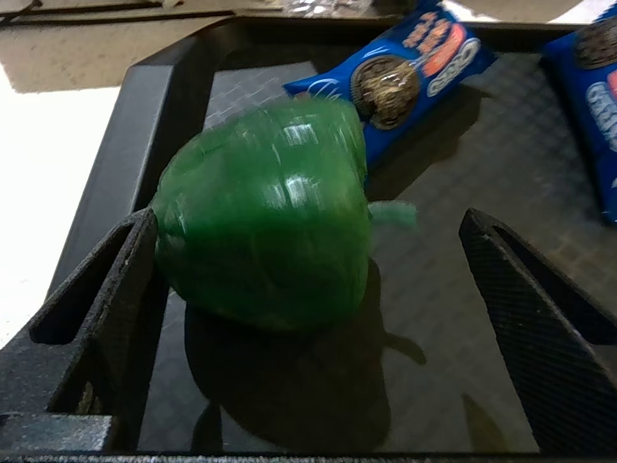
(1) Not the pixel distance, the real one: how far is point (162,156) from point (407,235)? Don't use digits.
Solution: twelve centimetres
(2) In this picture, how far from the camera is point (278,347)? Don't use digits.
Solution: eighteen centimetres
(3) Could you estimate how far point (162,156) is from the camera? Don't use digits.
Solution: nineteen centimetres
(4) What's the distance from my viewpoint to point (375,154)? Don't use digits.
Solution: twenty centimetres
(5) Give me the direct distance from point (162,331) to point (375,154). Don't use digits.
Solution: thirteen centimetres
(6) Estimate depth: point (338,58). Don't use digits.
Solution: twenty-five centimetres
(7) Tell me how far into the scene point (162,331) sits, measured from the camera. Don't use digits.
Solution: seventeen centimetres
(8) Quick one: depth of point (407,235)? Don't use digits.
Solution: twenty centimetres
